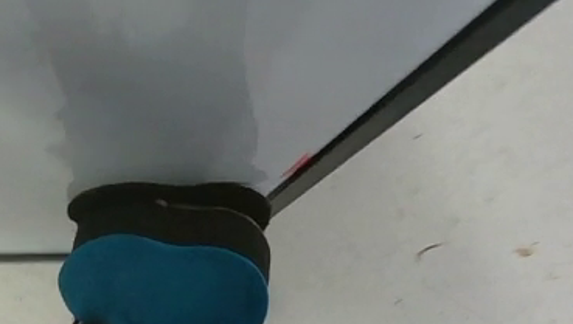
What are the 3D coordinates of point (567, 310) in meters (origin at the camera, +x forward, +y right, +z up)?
(0.219, 0.086, -0.047)

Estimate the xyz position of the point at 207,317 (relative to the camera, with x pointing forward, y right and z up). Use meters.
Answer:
(0.113, -0.014, -0.026)

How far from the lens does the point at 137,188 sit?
0.122 meters

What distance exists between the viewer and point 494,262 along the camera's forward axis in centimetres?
20.2

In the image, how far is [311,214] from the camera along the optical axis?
0.180 metres

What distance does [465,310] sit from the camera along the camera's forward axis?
0.692 ft

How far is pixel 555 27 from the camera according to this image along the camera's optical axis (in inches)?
6.45

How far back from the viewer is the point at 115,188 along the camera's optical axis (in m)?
0.122

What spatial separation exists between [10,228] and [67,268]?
0.043 m

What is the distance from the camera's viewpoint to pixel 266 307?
11.3 cm

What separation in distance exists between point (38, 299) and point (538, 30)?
0.462 feet

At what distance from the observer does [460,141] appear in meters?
0.176

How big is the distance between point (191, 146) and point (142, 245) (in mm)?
18

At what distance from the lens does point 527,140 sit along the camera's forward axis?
18.0cm

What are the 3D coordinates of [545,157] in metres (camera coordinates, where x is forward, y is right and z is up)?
(0.184, 0.064, 0.000)
